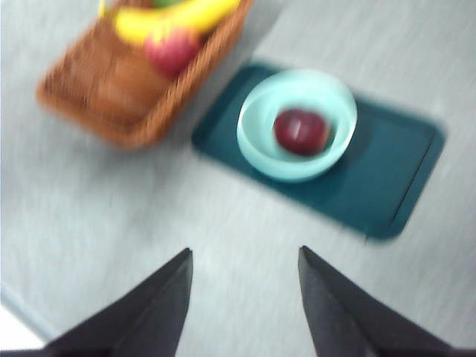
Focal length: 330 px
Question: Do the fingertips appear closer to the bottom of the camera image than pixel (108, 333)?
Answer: no

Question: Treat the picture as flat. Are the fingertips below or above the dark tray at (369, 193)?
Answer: below

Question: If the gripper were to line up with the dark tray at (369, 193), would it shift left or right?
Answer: right

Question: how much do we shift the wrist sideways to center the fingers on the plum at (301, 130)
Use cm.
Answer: right 5.9 centimeters

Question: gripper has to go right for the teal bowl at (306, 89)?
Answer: yes

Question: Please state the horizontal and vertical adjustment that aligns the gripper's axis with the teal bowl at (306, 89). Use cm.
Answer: right 7.1 centimeters, up 2.7 centimeters

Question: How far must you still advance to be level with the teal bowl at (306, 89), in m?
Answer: approximately 0.287 meters

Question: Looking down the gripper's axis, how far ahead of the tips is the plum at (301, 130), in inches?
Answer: approximately 9.3 inches

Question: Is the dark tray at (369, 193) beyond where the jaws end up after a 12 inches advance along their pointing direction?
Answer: no

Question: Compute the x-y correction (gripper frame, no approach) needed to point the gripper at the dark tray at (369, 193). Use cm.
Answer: right 13.4 centimeters, down 7.4 centimeters

